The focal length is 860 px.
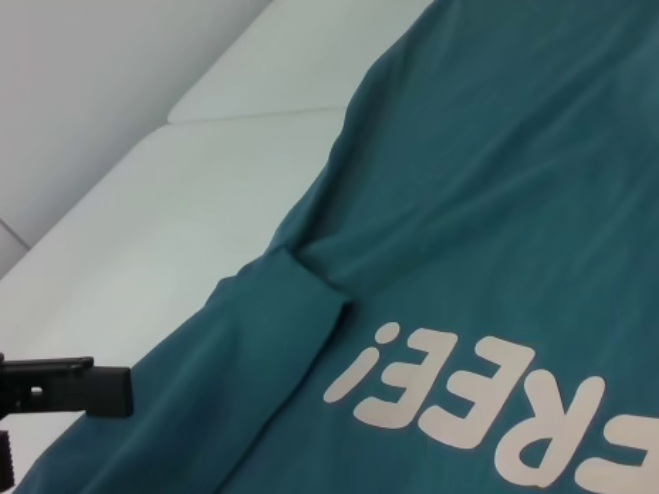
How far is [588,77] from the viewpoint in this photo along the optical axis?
0.48 m

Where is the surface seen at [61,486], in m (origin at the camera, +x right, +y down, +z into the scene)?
(-0.146, 0.131, 0.480)

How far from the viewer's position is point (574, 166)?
42.6cm

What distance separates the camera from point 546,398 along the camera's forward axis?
1.095 ft

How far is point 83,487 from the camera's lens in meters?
0.46

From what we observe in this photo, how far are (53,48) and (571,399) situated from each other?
0.69 metres

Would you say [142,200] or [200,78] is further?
[200,78]

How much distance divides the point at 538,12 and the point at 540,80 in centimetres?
8.4

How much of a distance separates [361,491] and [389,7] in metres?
0.50

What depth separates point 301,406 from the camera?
1.367 ft

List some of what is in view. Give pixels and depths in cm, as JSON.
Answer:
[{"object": "shirt", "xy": [565, 176], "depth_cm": 42.4}]

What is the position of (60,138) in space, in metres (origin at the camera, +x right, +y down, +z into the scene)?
(-0.271, -0.110, 0.877)

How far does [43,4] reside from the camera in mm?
845

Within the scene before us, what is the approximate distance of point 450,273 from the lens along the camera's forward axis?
423 mm

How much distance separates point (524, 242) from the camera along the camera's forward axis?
0.41 meters

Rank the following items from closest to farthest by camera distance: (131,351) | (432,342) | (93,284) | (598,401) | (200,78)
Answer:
(598,401)
(432,342)
(131,351)
(93,284)
(200,78)

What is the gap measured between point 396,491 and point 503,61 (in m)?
0.31

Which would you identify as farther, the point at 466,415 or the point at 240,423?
the point at 240,423
